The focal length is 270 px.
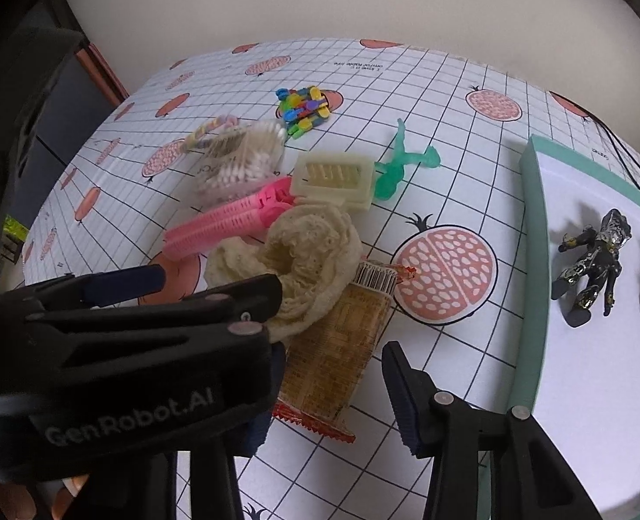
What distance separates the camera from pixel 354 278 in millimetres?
128

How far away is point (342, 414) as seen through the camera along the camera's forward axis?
0.365ft

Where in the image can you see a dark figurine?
[592, 261]

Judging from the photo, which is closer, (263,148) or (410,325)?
(410,325)

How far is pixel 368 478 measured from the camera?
0.348 feet

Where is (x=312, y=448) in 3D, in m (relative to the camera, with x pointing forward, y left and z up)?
(0.120, 0.005, -0.102)

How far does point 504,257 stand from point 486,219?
0.029 meters

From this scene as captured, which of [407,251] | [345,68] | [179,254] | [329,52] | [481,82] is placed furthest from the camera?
[329,52]

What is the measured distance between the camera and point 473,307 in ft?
0.440

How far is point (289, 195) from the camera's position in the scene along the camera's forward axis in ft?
0.551

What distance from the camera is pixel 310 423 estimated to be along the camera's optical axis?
0.362 feet

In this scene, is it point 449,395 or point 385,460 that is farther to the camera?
point 385,460

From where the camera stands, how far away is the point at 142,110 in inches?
16.13

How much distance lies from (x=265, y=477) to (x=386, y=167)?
0.687ft

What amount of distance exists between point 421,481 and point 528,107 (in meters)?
0.362

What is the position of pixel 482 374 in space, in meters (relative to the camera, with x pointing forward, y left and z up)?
(0.117, -0.089, -0.062)

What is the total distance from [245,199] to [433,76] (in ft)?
0.862

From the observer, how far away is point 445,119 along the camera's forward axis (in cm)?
20.4

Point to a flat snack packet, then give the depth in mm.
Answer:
(334, 348), 118 mm
